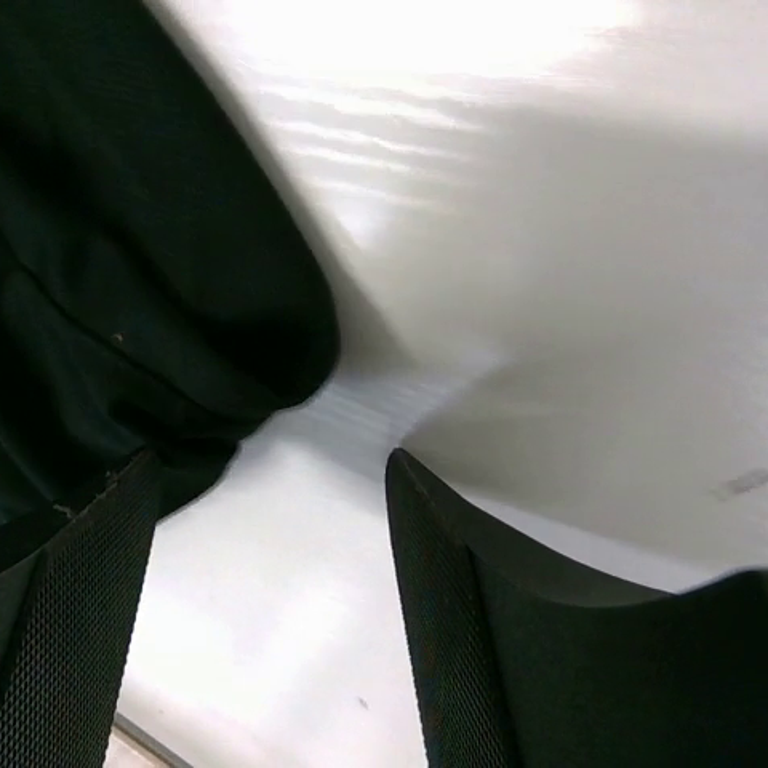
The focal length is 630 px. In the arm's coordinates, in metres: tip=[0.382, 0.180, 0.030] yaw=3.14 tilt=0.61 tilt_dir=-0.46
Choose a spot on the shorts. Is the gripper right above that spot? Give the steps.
Shorts: at (12, 240)
Where the gripper would land: (309, 422)
Error right in the image ≈ -0.083 m
Error up in the image ≈ 0.036 m
Image right, in the arm's axes = (cos(yaw), sin(yaw)) = (cos(3.14), sin(3.14)) = (-1.000, 0.002)
Image up, in the arm's axes = (-sin(yaw), cos(yaw)) = (-0.002, -1.000)
Move = error right · image right + error up · image up = -0.083 · (-1.000, 0.002) + 0.036 · (-0.002, -1.000) = (0.083, -0.036) m
Target = tip + move = (0.382, 0.180) + (0.083, -0.036) = (0.465, 0.144) m
Distance to move = √(0.083² + (-0.036)²) = 0.090 m
Lined up (within 0.02 m)? 0.090 ≥ 0.02, so no
